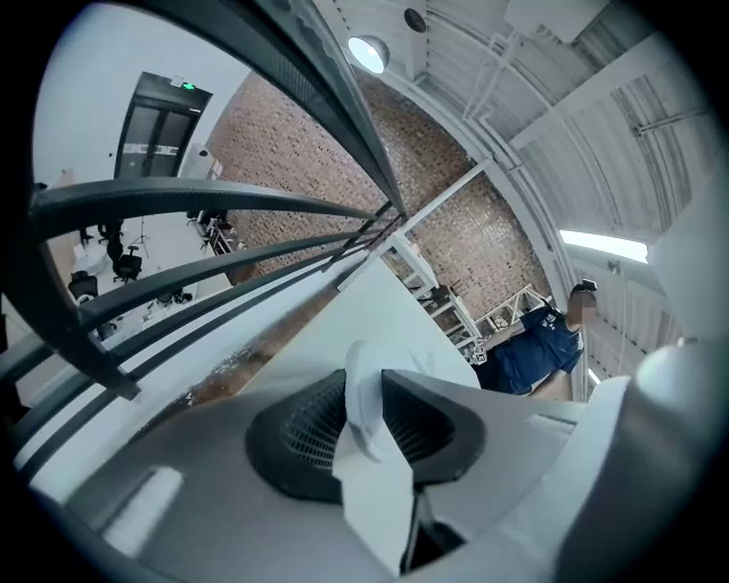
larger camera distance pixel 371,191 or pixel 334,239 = pixel 371,191
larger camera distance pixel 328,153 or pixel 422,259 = pixel 328,153
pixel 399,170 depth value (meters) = 2.34
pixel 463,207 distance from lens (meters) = 2.31
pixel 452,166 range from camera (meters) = 2.14
